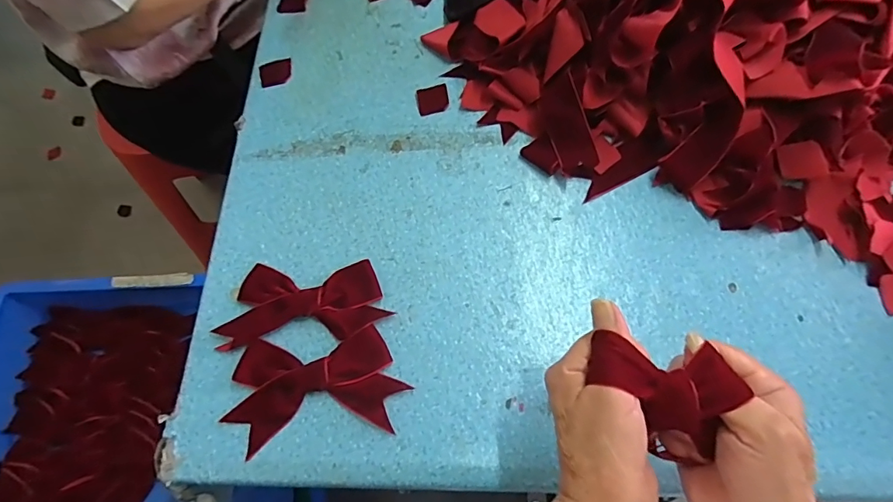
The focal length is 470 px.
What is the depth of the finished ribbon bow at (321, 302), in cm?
41.1
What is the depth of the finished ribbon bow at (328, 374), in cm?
38.3
